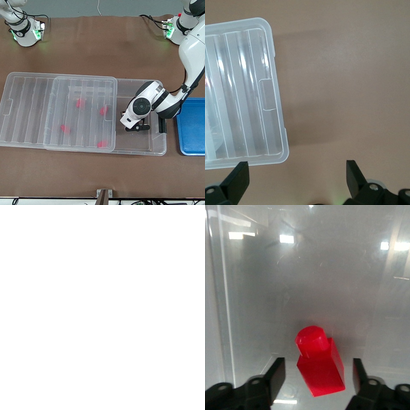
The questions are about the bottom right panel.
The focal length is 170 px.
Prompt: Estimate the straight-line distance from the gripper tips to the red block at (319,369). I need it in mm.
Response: 32

